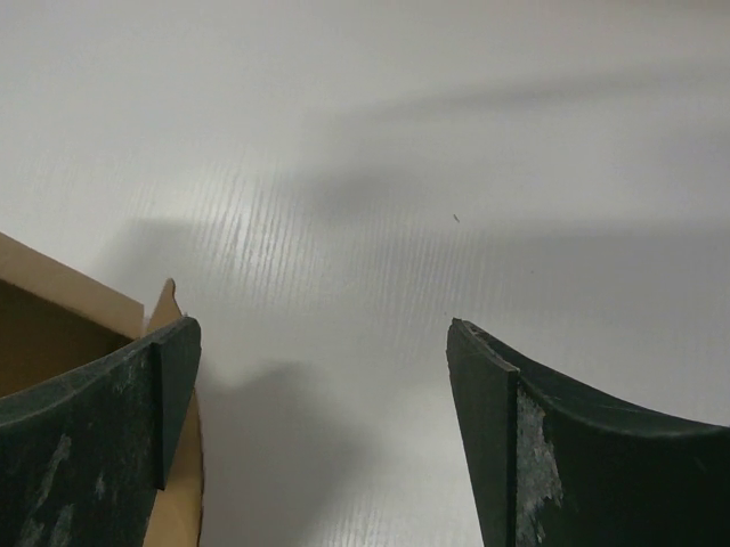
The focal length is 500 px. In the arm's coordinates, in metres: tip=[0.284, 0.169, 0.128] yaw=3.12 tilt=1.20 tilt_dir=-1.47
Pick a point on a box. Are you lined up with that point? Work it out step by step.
Box: at (24, 319)
Where the gripper would land, going straight down: (400, 374)
Gap right in the image ≈ -0.169 m
Gap up in the image ≈ 0.022 m
Image right, in the arm's axes = (cos(yaw), sin(yaw)) = (cos(3.12), sin(3.12)) = (-1.000, 0.022)
Image up, in the arm's axes = (-sin(yaw), cos(yaw)) = (-0.022, -1.000)
Move = gap right × image right + gap up × image up = -0.169 × (-1.000, 0.022) + 0.022 × (-0.022, -1.000) = (0.169, -0.026) m
Target = tip + move = (0.284, 0.169) + (0.169, -0.026) = (0.453, 0.143) m
Length of the move = √(0.169² + (-0.026)²) = 0.171 m
Lined up (within 0.02 m)? 0.171 ≥ 0.02, so no
